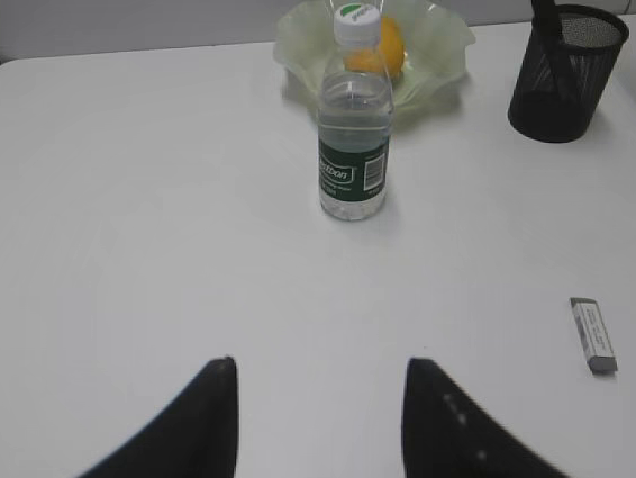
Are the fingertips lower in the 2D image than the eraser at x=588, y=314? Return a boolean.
true
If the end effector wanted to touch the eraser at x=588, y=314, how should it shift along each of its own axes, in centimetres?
right 19.9 centimetres, then down 11.2 centimetres, then forward 26.2 centimetres
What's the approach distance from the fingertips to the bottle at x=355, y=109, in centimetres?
31.4 centimetres
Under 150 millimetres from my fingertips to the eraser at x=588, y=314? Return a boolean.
false
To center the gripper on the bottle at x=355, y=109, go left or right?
right
